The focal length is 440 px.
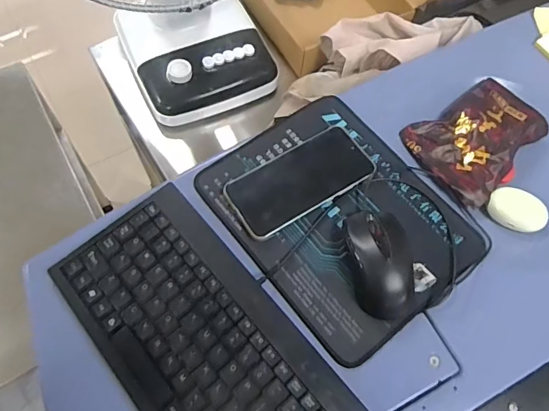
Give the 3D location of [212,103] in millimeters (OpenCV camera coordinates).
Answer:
(-122, -200, 856)

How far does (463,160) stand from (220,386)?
0.369m

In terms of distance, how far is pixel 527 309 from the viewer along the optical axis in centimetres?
45.1

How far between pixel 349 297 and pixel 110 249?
0.782 ft

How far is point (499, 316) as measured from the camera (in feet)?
1.446

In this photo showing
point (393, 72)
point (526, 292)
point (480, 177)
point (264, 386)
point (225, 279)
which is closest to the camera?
point (264, 386)

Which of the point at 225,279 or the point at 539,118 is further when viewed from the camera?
the point at 539,118

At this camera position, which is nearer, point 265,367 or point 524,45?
point 265,367

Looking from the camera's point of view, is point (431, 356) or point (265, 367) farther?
point (431, 356)

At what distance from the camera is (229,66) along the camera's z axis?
847mm

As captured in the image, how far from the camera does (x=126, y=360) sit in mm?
382

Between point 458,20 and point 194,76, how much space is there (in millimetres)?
515

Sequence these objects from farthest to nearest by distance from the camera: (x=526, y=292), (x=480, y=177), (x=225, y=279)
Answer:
(x=480, y=177) → (x=526, y=292) → (x=225, y=279)

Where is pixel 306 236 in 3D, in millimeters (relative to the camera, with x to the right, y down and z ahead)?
(33, 32, 460)

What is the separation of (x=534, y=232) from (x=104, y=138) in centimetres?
137.1

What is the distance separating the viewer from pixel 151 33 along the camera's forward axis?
0.895m

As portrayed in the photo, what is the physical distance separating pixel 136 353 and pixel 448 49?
20.62 inches

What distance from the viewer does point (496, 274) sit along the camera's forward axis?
463mm

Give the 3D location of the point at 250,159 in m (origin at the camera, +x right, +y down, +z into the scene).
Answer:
(-0.027, -0.053, 0.500)

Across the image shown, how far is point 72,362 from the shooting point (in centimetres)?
39.1

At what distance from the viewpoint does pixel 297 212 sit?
1.513 ft

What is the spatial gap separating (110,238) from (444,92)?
1.429 feet

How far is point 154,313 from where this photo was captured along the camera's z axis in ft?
1.303
